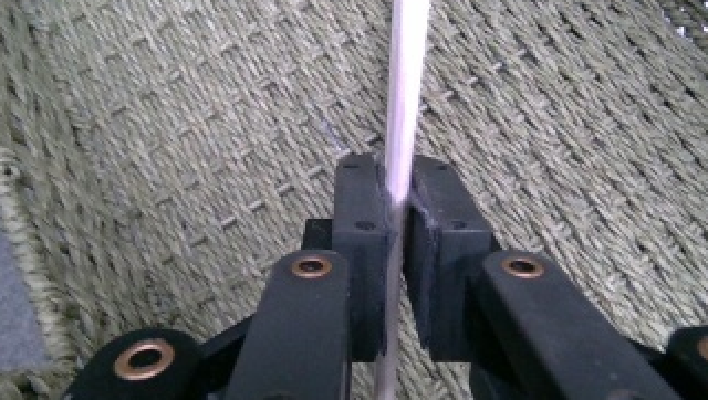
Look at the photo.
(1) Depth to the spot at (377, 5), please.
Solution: ~21.4 centimeters.
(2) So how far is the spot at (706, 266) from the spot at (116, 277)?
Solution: ~21.6 centimeters.
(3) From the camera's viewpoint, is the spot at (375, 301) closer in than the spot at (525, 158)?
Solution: Yep.
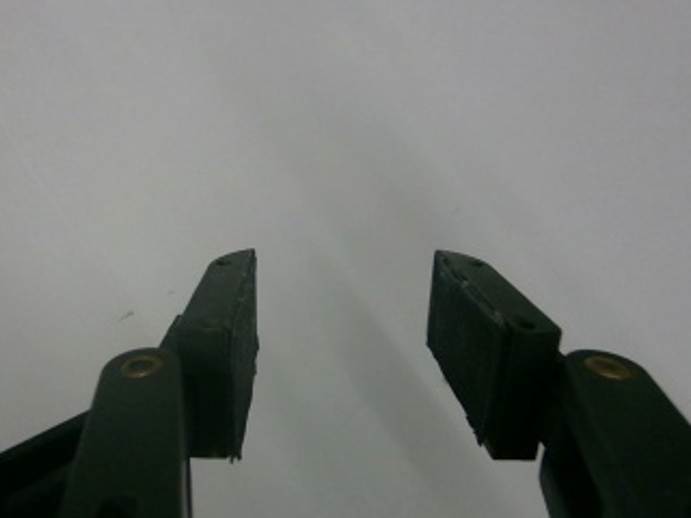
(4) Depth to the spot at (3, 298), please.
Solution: ~17.0 centimeters.
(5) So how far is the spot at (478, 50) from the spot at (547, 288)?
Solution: ~11.3 centimeters.
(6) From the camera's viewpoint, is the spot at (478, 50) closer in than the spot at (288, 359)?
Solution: Nope.
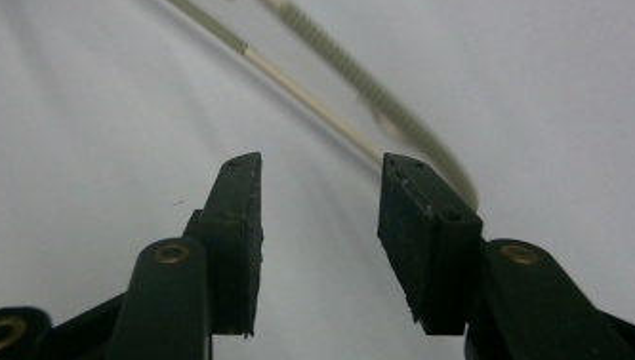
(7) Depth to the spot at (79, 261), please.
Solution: ~20.7 centimeters.
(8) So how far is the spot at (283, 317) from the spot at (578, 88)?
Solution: ~20.5 centimeters.
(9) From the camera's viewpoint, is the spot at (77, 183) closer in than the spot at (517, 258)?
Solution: Nope.
